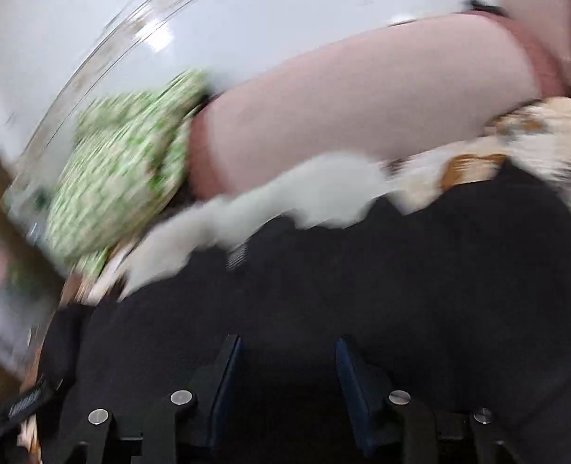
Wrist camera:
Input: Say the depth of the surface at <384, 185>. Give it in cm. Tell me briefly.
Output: In this image, the depth of the surface at <384, 185> is roughly 25.8 centimeters.
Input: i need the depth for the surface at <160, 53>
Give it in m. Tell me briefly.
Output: The z-distance from the camera to the surface at <160, 53> is 0.646 meters.
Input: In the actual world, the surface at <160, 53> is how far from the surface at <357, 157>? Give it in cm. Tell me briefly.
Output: The 3D distance between the surface at <160, 53> and the surface at <357, 157> comes to 70.9 centimeters.
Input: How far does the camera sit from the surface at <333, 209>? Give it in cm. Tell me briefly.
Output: The estimated depth of the surface at <333, 209> from the camera is 24.9 centimeters.
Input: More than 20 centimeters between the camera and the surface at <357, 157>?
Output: yes
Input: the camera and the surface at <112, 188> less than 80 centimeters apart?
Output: yes
